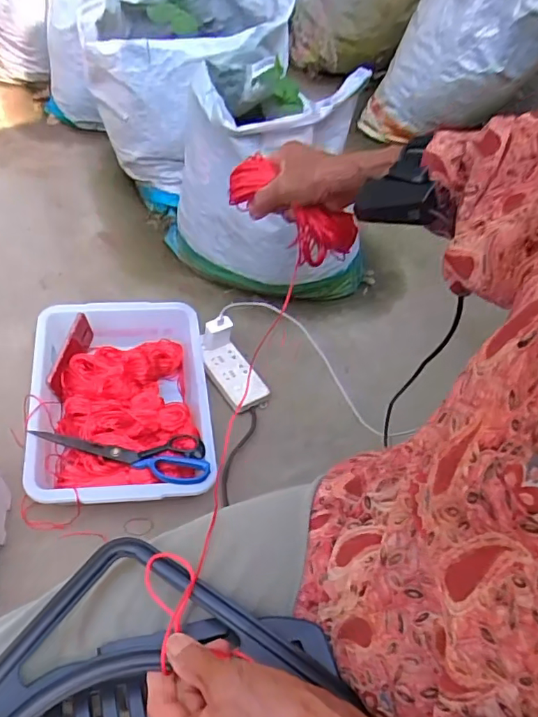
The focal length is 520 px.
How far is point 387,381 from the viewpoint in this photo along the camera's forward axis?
111.7cm

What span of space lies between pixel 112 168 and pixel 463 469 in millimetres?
1453

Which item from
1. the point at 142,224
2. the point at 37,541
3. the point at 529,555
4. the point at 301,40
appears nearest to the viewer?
the point at 529,555

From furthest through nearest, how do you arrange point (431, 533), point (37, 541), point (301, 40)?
point (301, 40) → point (37, 541) → point (431, 533)

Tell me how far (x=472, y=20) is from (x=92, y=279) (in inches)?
45.46

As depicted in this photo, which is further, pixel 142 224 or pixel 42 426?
pixel 142 224

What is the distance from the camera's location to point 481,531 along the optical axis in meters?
0.28

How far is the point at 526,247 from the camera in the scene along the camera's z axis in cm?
37.8

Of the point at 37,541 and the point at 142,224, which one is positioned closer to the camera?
the point at 37,541

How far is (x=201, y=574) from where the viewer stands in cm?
37.3

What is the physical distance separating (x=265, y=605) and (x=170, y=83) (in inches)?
45.13

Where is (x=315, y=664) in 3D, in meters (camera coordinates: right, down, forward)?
(0.033, 0.215, 0.340)

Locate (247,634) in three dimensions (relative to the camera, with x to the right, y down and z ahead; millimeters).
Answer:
(-15, 200, 347)

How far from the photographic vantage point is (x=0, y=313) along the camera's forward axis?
1.08 metres

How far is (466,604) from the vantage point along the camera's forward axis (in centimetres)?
27.3

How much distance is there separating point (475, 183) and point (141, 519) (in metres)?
0.66

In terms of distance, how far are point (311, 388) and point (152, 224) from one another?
0.64 meters

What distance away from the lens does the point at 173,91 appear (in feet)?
3.99

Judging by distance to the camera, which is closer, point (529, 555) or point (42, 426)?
point (529, 555)

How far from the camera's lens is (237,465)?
928 mm

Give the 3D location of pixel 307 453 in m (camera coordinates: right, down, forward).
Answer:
(0.069, 0.184, 0.967)

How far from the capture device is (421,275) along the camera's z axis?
157.0 cm

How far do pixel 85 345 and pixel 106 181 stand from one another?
631mm
